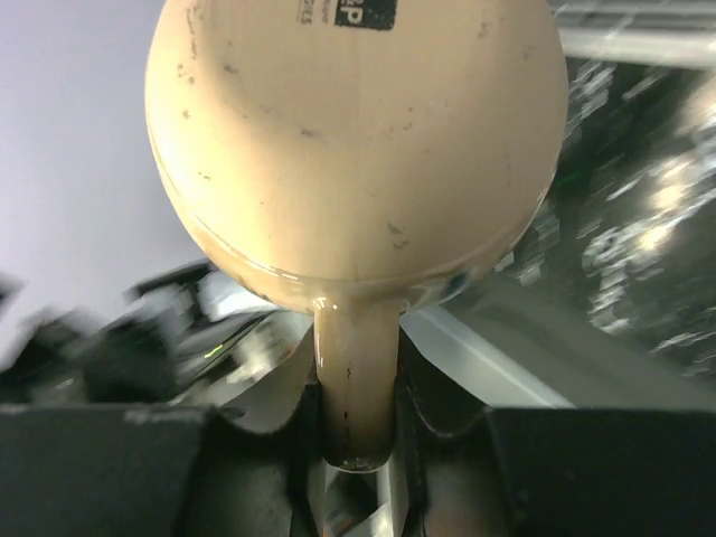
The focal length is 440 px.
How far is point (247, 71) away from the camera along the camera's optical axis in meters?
0.081

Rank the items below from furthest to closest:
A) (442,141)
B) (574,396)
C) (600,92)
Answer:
(574,396) → (600,92) → (442,141)

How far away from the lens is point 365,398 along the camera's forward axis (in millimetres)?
97

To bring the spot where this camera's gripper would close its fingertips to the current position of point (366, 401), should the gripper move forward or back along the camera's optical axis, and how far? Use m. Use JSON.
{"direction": "back", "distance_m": 0.052}

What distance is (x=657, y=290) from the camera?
1.126ft

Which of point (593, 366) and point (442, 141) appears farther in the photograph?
point (593, 366)

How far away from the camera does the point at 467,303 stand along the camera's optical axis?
53.5 cm

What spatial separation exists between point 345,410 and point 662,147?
1.057 ft

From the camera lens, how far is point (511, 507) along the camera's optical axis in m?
0.030

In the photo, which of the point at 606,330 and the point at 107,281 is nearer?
the point at 606,330

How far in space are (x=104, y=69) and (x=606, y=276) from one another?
636mm

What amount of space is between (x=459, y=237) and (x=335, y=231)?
24 mm

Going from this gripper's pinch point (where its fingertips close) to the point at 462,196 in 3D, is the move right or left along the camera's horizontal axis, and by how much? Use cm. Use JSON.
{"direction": "right", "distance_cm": 2.0}

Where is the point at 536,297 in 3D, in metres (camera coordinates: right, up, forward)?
(0.177, -0.024, 0.445)

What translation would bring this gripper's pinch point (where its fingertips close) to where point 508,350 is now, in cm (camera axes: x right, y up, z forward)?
(17.0, -7.0, 35.5)

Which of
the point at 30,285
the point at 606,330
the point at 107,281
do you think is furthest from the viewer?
the point at 107,281

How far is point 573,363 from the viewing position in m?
0.433

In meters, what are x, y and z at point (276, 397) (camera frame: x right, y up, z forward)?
(-0.016, -0.023, 0.082)

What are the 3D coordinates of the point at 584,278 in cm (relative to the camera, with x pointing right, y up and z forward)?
(20.0, -0.4, 39.3)

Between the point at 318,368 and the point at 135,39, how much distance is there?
641 mm

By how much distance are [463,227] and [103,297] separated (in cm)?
75.5

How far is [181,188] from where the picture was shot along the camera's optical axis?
0.089m

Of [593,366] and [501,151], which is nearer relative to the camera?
[501,151]

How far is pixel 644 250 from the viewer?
34.0cm

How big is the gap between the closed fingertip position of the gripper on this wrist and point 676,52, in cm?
20.2

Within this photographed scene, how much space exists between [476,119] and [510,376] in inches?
19.19

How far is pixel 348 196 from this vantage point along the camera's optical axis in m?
0.080
